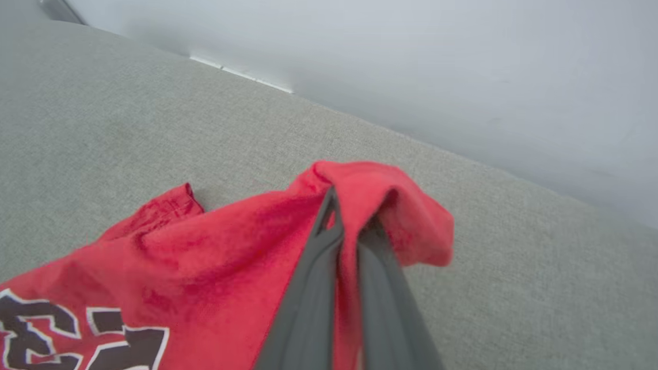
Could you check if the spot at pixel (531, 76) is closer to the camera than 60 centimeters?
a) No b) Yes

b)

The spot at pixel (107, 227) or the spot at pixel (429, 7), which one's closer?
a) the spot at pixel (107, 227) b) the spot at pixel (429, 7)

a)

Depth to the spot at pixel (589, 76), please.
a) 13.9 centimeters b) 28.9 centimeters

b)

